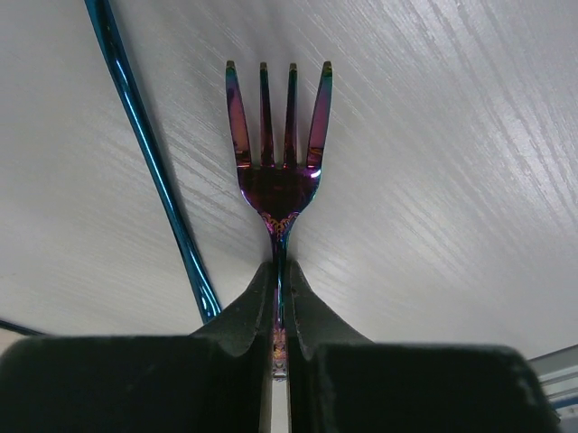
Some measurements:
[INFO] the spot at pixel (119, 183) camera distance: 11.7 centimetres.
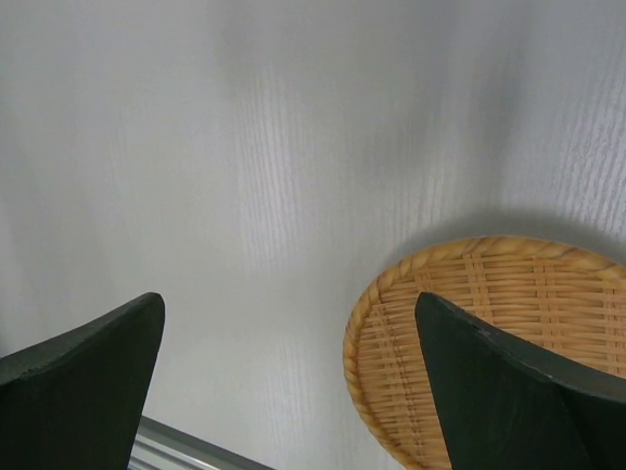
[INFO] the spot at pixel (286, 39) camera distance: 22.6 centimetres.
